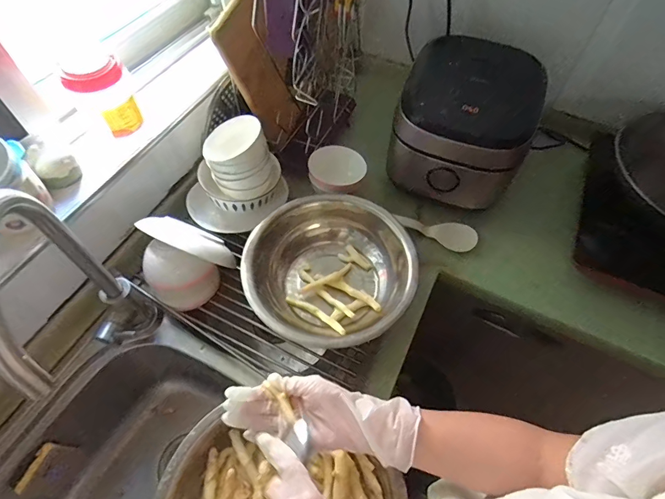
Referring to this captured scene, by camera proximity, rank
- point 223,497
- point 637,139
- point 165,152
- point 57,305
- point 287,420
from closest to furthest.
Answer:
point 287,420 < point 223,497 < point 57,305 < point 165,152 < point 637,139

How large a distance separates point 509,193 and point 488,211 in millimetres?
55

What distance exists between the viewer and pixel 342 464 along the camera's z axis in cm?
50.6

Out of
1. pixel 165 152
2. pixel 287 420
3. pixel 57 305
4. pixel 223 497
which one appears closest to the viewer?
pixel 287 420

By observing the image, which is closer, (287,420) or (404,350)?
(287,420)

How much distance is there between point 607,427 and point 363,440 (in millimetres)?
228

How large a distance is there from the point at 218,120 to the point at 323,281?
36.9 centimetres

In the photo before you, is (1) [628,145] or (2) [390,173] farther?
(1) [628,145]

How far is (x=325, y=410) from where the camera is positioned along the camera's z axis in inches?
17.10

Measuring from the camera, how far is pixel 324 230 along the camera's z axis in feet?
2.27

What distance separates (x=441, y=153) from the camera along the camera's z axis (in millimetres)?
675

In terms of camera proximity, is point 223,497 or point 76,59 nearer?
point 223,497

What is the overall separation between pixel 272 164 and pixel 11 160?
1.267 ft

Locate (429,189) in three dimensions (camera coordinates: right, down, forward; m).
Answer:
(0.188, -0.116, 0.752)

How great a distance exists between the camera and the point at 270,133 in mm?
793

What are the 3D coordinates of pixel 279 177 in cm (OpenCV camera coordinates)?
(-10.3, -14.3, 77.1)

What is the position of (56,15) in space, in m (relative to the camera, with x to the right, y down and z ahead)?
(-0.567, -0.482, 0.818)

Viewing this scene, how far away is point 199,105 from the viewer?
2.381 ft

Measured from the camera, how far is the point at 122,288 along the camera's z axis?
621 mm

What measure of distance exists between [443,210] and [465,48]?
1.095 ft

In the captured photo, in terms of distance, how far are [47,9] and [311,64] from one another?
58.9 centimetres

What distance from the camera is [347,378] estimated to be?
2.088ft

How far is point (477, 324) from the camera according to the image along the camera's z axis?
88.2 cm
